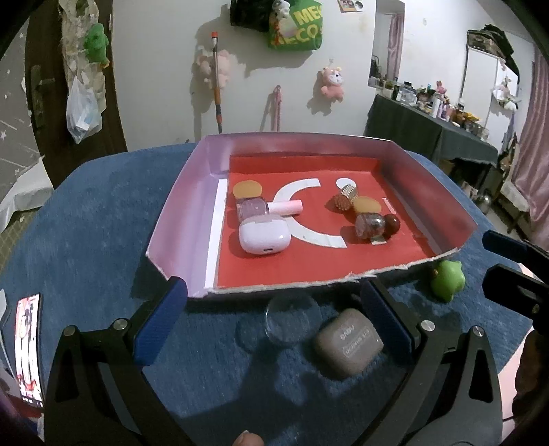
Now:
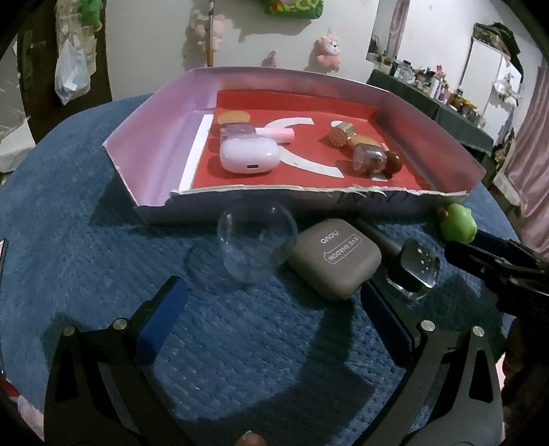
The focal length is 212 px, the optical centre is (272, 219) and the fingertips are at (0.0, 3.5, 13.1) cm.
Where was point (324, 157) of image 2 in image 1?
[329, 225]
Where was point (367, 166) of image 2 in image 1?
[368, 232]
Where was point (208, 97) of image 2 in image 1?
[221, 160]
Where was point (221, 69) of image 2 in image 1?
[232, 134]
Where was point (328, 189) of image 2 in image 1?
[328, 281]
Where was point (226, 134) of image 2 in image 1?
[243, 212]
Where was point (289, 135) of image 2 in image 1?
[298, 207]
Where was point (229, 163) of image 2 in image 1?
[248, 247]
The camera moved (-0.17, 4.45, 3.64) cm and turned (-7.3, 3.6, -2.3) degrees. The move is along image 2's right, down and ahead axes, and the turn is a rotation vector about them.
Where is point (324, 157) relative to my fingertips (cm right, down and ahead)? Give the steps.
In image 1: (329, 225)
Lens distortion: too large to triangulate
Depth: about 21.6 cm
Right of the camera: about 5.5 cm
Down from the camera: about -6.6 cm
From the fingertips = (right, down, depth) - fingertips = (5.5, -6.6, 21.6) - (0.0, 3.5, 13.1) = (5.5, -10.1, 8.5) cm
Between the fingers? no
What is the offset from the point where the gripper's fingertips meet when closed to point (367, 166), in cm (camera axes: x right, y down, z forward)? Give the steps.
In image 1: (368, 232)
Lens distortion: too large to triangulate
Depth: about 19.1 cm
Right of the camera: about 9.4 cm
Down from the camera: about -5.3 cm
From the fingertips = (right, down, depth) - fingertips = (9.4, -5.3, 19.1) - (0.0, 3.5, 13.1) = (9.4, -8.8, 6.0) cm
Between the fingers? no
